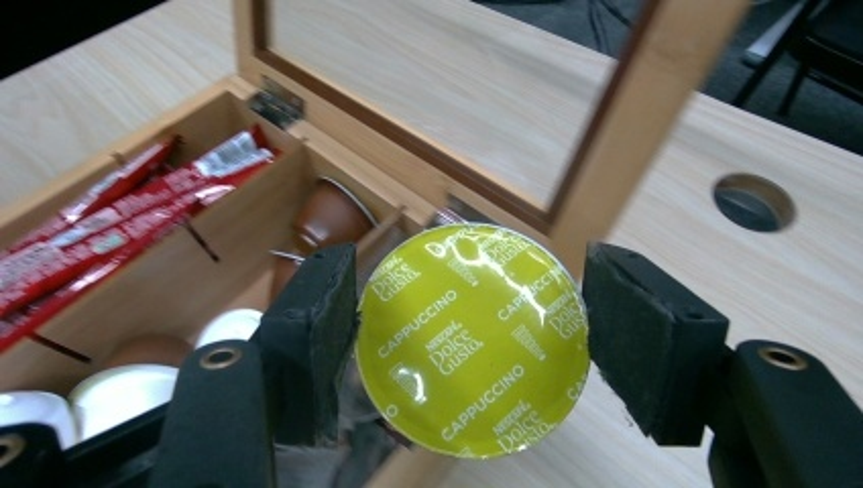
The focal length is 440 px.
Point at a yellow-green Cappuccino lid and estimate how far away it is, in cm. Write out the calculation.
Location: (475, 360)
Opposite edges: (473, 224), (473, 456)
Apparent size = 456 − 224 = 232 px
Actual size ≈ 4.5 cm
Depth = focal length × actual size ÷ apparent size = 440 × 4.5 ÷ 232 = 8.5 cm
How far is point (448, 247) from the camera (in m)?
0.09
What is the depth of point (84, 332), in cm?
18.7
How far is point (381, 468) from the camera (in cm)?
14.3
